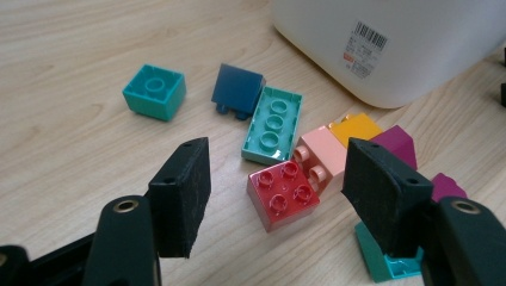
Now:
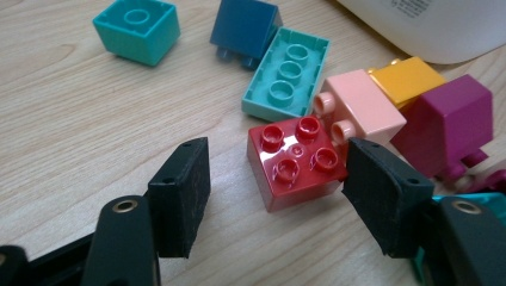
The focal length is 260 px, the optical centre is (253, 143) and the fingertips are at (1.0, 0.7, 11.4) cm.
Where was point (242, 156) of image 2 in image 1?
[243, 191]
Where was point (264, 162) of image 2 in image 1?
[261, 197]
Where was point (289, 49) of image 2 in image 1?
[272, 104]
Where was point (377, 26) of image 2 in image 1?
[338, 80]
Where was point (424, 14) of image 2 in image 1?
[369, 77]
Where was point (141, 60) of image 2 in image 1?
[158, 116]
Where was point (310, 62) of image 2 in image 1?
[289, 113]
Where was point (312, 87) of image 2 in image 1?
[291, 136]
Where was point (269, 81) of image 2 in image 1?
[259, 131]
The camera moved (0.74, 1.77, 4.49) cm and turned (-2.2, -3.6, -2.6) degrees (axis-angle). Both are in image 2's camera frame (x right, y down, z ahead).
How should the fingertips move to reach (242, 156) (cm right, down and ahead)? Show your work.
Match in image 1: (243, 191)
Lens distortion: small
Without the rotation = (243, 191) rotated by (2.2, 3.6, 2.6) degrees = (257, 181)
Disparity in y = 181 - 156 = 25 px
Pixels from centre = 181 - 143 = 38 px
Depth = (focal length · move down - pixels from centre · move ahead) / disparity = (260 · 1.77 - 38 · 4.49) / 25 = (460.2 - 170.62) / 25 = 289.58 / 25 = 11.6 cm
Right of the camera = (x - centre x) · depth / focal length = (242 - 253) · 11.6 / 260 = -0.5 cm
Down from the camera = (y - centre y) · depth / focal length = (156 - 143) · 11.6 / 260 = 0.6 cm
From the fingertips = (right, down, depth) - fingertips = (-0.5, 0.6, 11.6) - (1.0, 0.7, 11.4) = (-1.5, -0.1, 0.2) cm
Between the fingers? yes
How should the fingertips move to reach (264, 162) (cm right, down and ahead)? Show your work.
Match in image 1: (261, 197)
Lens distortion: small
Without the rotation = (261, 197) rotated by (2.2, 3.6, 2.6) degrees = (275, 188)
Disparity in y = 188 - 162 = 26 px
Pixels from centre = 188 - 143 = 45 px
Depth = (focal length · move down - pixels from centre · move ahead) / disparity = (260 · 1.77 - 45 · 4.49) / 26 = (460.2 - 202.05) / 26 = 258.15 / 26 = 9.9 cm
Right of the camera = (x - centre x) · depth / focal length = (264 - 253) · 9.9 / 260 = 0.4 cm
Down from the camera = (y - centre y) · depth / focal length = (162 - 143) · 9.9 / 260 = 0.7 cm
From the fingertips = (right, down, depth) - fingertips = (0.4, 0.7, 9.9) - (1.0, 0.7, 11.4) = (-0.6, 0.0, -1.5) cm
Between the fingers? yes
